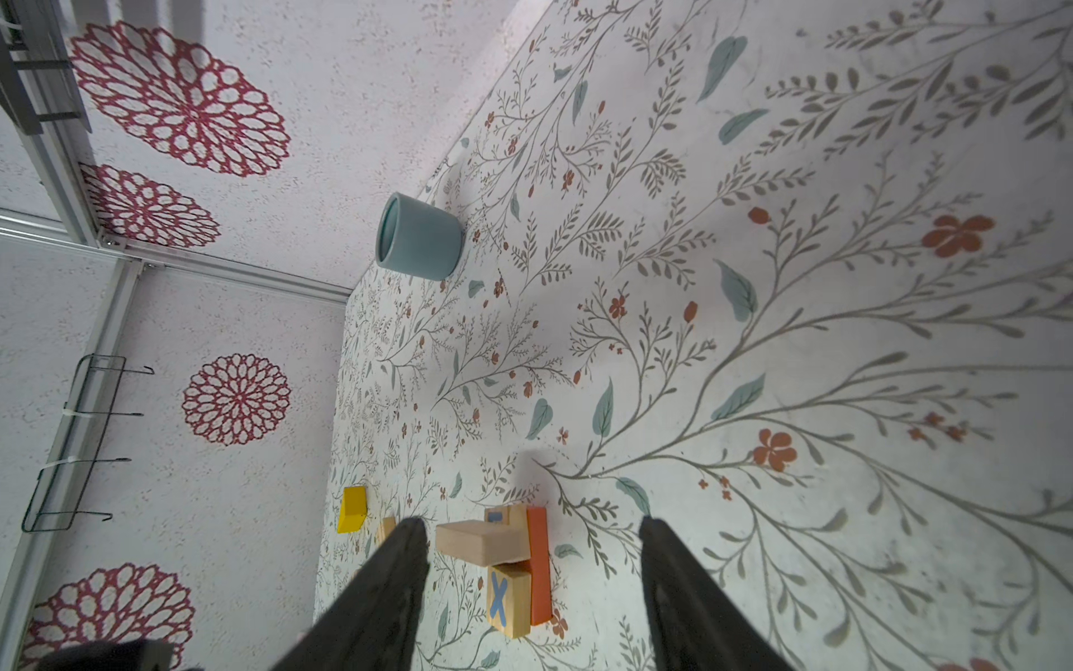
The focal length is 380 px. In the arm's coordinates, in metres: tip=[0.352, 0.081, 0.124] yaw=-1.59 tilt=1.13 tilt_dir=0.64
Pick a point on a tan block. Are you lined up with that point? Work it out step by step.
Tan block: at (508, 588)
Going straight down, the gripper lands at: (738, 507)
Error right in the picture ≈ -0.129 m
Error up in the picture ≈ -0.047 m
Picture right, in the arm's axes = (cos(yaw), sin(yaw)) = (cos(-1.59), sin(-1.59)) = (-0.019, -1.000)
Picture up, in the arm's axes = (-sin(yaw), cos(yaw)) = (1.000, -0.019)
Move = error right × picture right + error up × picture up = -0.129 × (-0.019, -1.000) + (-0.047) × (1.000, -0.019) = (-0.045, 0.130) m
New position = tip + move = (0.352, 0.081) + (-0.045, 0.130) = (0.307, 0.211) m
Distance to move = √((-0.045)² + 0.130²) = 0.138 m
Lined up (within 0.02 m)? 0.138 ≥ 0.02, so no
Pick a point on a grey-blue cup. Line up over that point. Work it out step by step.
Grey-blue cup: at (419, 234)
Going straight down, the gripper lands at: (738, 507)
Error right in the picture ≈ -0.250 m
Error up in the picture ≈ 0.227 m
Picture right, in the arm's axes = (cos(yaw), sin(yaw)) = (cos(-1.59), sin(-1.59)) = (-0.019, -1.000)
Picture up, in the arm's axes = (-sin(yaw), cos(yaw)) = (1.000, -0.019)
Move = error right × picture right + error up × picture up = -0.250 × (-0.019, -1.000) + 0.227 × (1.000, -0.019) = (0.232, 0.246) m
New position = tip + move = (0.352, 0.081) + (0.232, 0.246) = (0.584, 0.327) m
Distance to move = √(0.232² + 0.246²) = 0.338 m
Already lined up (within 0.02 m)? 0.338 ≥ 0.02, so no
